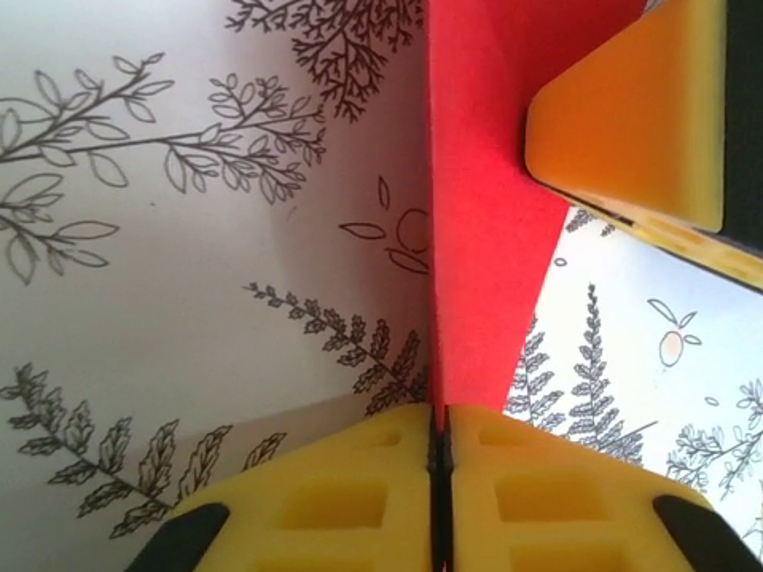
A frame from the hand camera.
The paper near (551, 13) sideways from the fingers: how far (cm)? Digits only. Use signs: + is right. 2.1
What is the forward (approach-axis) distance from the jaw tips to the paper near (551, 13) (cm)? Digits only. 5.3
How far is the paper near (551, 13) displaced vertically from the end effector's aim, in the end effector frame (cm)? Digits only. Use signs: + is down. -5.3
